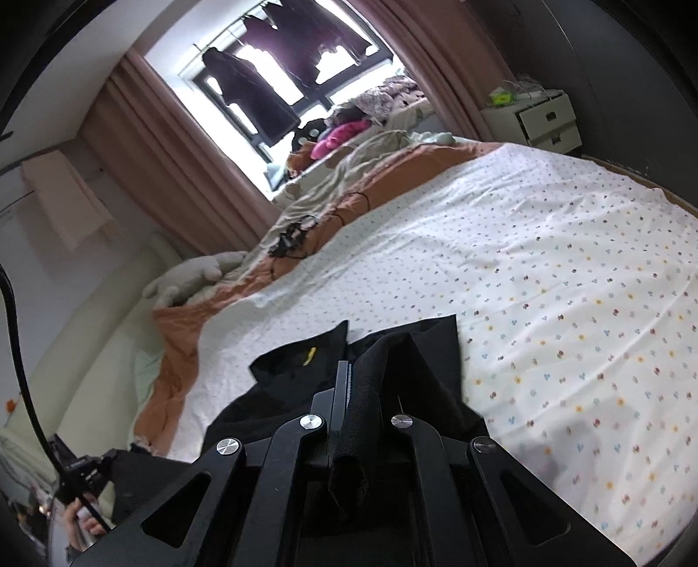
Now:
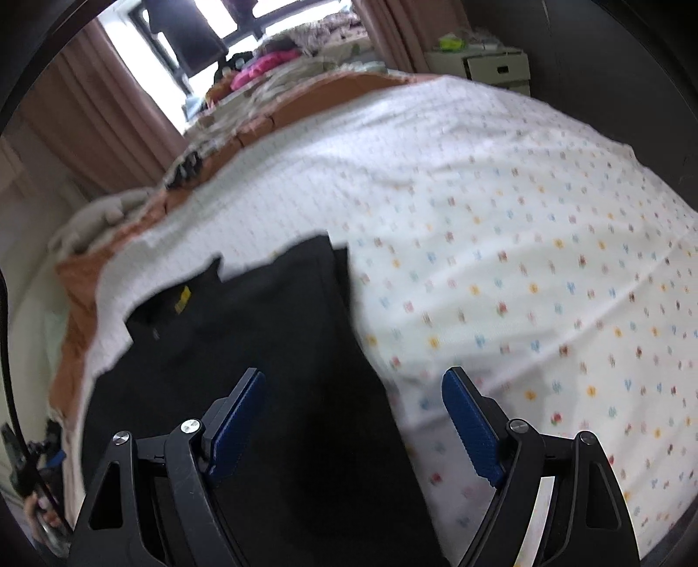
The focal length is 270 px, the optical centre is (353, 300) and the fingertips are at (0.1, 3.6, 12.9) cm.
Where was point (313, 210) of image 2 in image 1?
[420, 285]
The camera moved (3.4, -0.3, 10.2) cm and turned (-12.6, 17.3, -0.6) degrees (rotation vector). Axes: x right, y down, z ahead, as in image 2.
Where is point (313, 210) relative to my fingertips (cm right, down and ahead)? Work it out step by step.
In image 1: (420, 285)
Lens distortion: too large to triangulate
Estimated depth ≈ 34.0 cm
Right of the camera ≈ -5.3 cm
Down from the camera ≈ -12.1 cm
From the fingertips = (right, down, depth) - fingertips = (-5.3, -12.1, 34.0) - (0.1, 3.6, 12.9) = (-5.4, -15.7, 21.1) cm
Would the fingertips close on that exact spot? no
